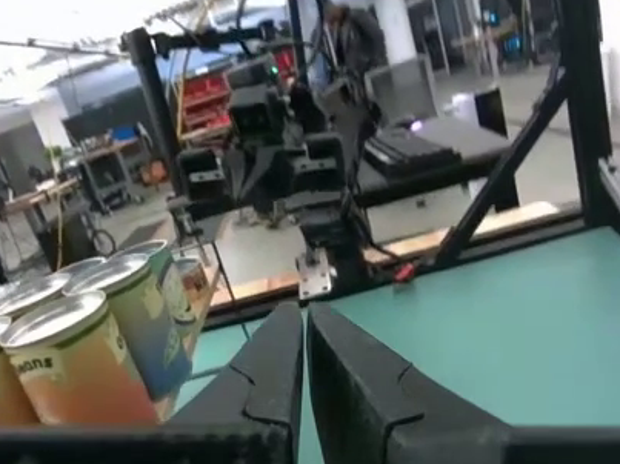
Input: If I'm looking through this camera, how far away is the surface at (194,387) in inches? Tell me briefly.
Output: About 25.4 inches from the camera.
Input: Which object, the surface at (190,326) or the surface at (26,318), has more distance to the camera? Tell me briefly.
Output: Farther: the surface at (190,326)
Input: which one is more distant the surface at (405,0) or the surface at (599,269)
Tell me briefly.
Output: Probably the surface at (405,0).
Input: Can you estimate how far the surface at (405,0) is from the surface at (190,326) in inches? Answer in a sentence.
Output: I'd say 185.0 inches.
